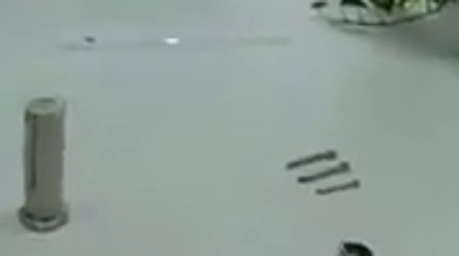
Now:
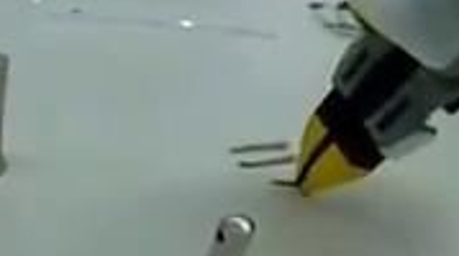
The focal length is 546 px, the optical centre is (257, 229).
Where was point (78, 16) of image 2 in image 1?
[92, 44]
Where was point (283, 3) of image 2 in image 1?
[285, 6]
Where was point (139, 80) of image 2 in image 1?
[174, 105]
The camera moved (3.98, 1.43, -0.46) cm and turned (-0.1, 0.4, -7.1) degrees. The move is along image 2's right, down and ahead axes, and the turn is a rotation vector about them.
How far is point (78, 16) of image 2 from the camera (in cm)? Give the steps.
Same point in image 1: (92, 44)
Lens distortion: too large to triangulate
Depth ≈ 49.8 cm
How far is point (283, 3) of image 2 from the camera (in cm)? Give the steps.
Same point in image 1: (285, 6)
Lens distortion: too large to triangulate
Depth ≈ 82.5 cm
